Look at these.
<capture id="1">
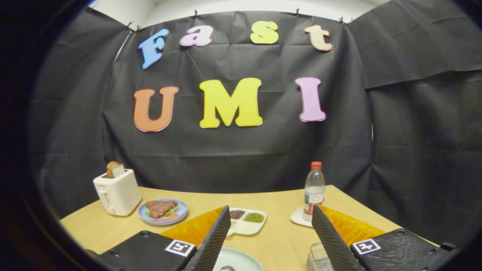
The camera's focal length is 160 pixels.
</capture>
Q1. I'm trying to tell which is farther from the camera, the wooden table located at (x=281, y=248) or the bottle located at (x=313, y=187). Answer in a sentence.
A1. In this photo, of the wooden table located at (x=281, y=248) and the bottle located at (x=313, y=187), the more distant one is the bottle.

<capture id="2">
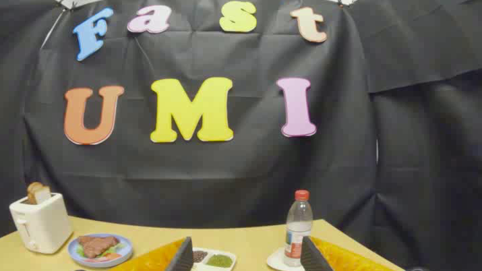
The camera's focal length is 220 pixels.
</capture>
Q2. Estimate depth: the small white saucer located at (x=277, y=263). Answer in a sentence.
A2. The small white saucer located at (x=277, y=263) is at a depth of 45.3 cm.

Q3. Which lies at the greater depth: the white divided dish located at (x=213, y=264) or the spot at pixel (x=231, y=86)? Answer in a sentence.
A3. Between the white divided dish located at (x=213, y=264) and the spot at pixel (x=231, y=86), the one lying at greater depth is the spot at pixel (x=231, y=86).

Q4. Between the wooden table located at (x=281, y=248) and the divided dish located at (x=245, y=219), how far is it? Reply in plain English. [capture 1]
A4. Straight-line distance, the divided dish located at (x=245, y=219) to the wooden table located at (x=281, y=248): 18.3 cm.

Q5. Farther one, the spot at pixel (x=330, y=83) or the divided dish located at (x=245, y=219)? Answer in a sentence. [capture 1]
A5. Of the two, the spot at pixel (x=330, y=83) and the divided dish located at (x=245, y=219), the farther is the spot at pixel (x=330, y=83).

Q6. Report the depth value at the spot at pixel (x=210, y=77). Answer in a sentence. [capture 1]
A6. The distance between the lens and the spot at pixel (x=210, y=77) is 93.0 cm.

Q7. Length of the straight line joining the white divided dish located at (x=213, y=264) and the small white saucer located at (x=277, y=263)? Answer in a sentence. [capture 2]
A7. The vector from the white divided dish located at (x=213, y=264) to the small white saucer located at (x=277, y=263) has a length of 16.2 cm.

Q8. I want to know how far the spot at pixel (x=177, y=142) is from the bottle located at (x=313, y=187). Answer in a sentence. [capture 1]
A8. The spot at pixel (x=177, y=142) and the bottle located at (x=313, y=187) sit about 76.1 cm from each other.

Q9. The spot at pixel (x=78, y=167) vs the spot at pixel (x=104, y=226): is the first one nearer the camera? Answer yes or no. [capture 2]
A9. No.

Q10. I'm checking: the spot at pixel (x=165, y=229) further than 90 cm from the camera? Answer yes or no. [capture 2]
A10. No.

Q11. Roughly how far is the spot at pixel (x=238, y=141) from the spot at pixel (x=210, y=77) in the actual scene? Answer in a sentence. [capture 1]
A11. The segment joining the spot at pixel (x=238, y=141) and the spot at pixel (x=210, y=77) has a length of 46.9 cm.

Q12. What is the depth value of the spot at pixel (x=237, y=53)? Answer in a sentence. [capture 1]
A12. The camera sees the spot at pixel (x=237, y=53) at a depth of 94.0 cm.

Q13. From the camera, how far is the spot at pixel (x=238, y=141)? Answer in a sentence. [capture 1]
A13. Along the camera's viewing axis, the spot at pixel (x=238, y=141) is 90.9 cm out.

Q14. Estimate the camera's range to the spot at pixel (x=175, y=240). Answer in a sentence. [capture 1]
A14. The scene depth at the spot at pixel (x=175, y=240) is 7.4 cm.

